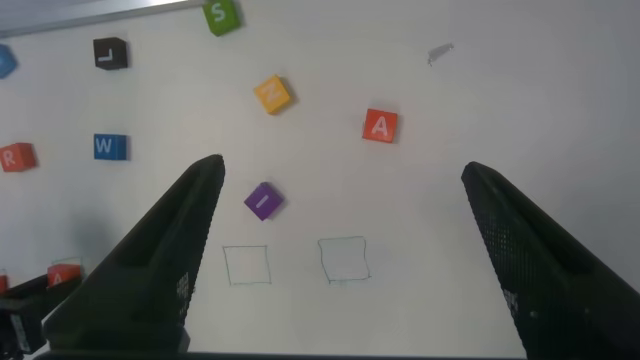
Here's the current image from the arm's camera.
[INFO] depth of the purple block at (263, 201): 0.344 m
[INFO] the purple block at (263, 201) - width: 0.032 m
